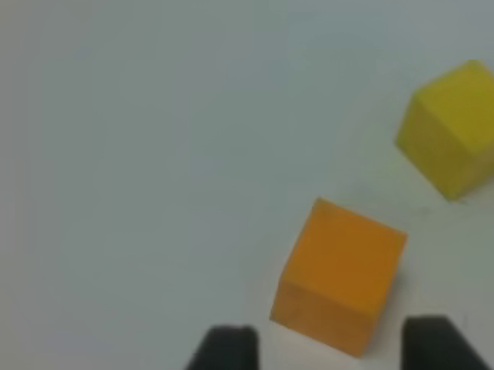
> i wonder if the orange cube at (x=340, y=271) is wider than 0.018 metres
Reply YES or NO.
YES
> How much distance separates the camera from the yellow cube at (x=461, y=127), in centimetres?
41.0
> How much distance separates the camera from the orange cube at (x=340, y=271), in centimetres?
36.1
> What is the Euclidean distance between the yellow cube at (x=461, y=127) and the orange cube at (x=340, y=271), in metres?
0.093
